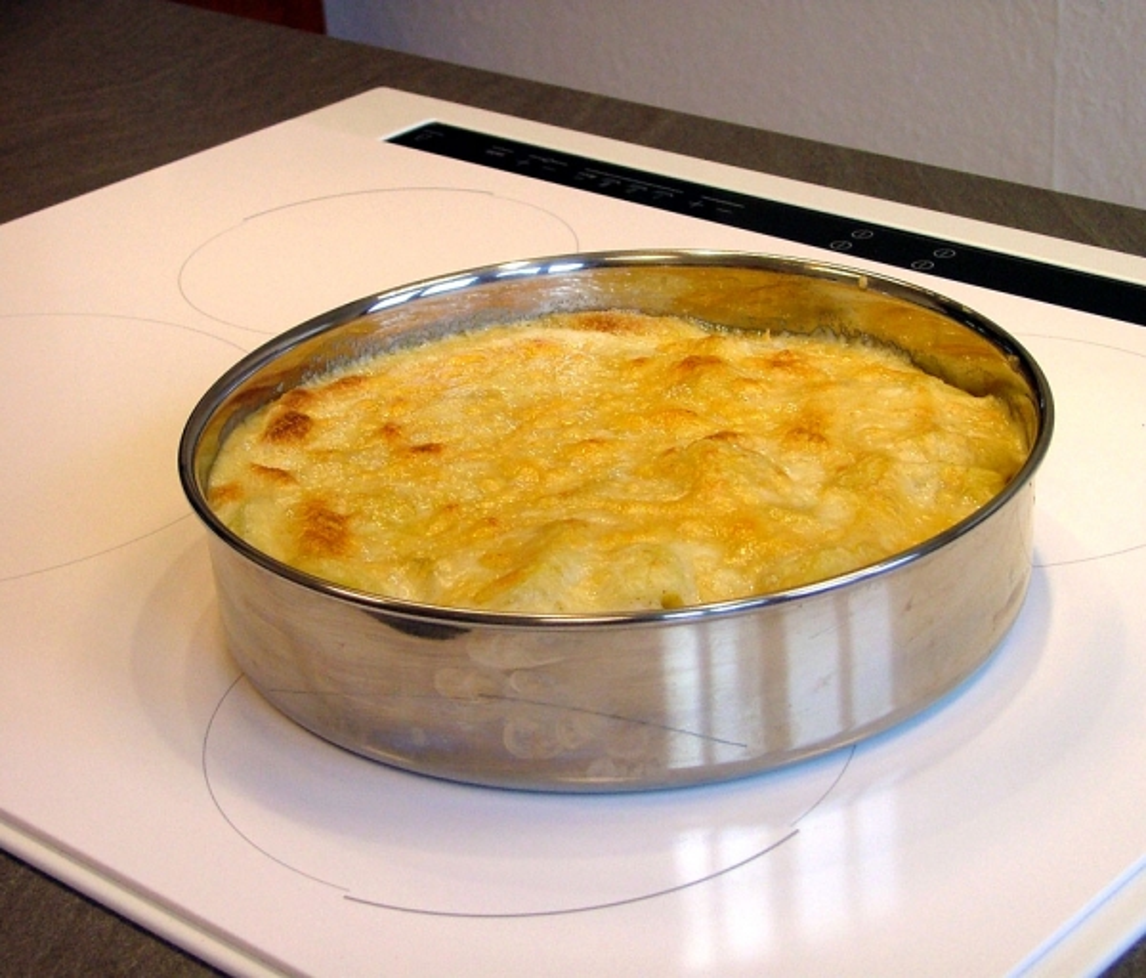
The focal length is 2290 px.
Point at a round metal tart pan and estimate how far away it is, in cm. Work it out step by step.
Pixel: (646, 656)
Opposite edges: (226, 610), (1028, 518)
Span in pixels = √((1028 − 226)² + (610 − 518)²) = 807 px
Actual span ≈ 23.3 cm
Distance from the camera = focal length × actual span ÷ span in pixels = 2290 × 23.3 ÷ 807 = 66.1 cm
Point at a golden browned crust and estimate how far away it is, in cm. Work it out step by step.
Pixel: (610, 467)
Opposite edges: (209, 489), (1022, 449)
Span in pixels = √((1022 − 209)² + (489 − 449)²) = 814 px
Actual span ≈ 27.3 cm
Distance from the camera = focal length × actual span ÷ span in pixels = 2290 × 27.3 ÷ 814 = 76.8 cm
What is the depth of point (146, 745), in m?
0.70
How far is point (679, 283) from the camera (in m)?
0.87
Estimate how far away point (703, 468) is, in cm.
74.2
